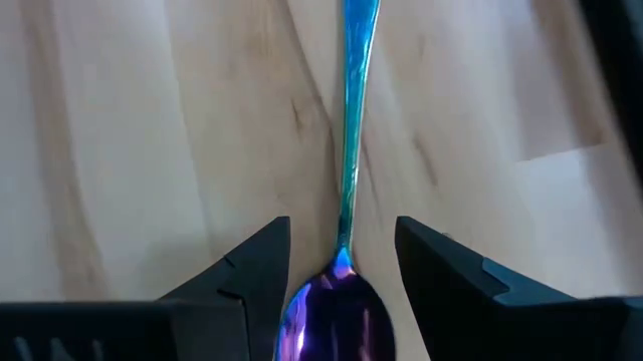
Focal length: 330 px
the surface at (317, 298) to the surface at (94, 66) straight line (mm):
130
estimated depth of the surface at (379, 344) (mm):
121
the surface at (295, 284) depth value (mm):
128
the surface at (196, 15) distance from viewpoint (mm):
140
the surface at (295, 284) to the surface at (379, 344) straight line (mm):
38
